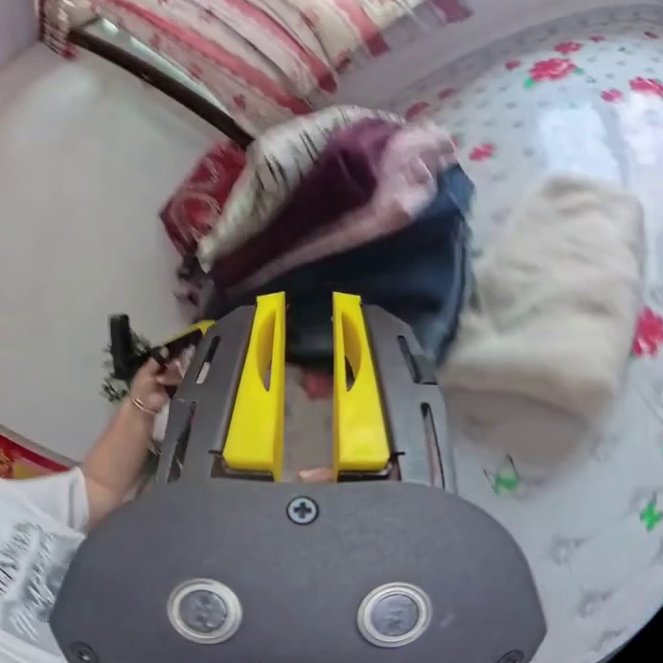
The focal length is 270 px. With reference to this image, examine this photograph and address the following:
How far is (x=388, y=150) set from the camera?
279 millimetres

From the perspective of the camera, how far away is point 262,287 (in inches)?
15.53

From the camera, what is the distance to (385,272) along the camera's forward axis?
281 mm

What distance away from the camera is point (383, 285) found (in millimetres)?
282

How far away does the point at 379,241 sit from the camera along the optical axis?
266 millimetres
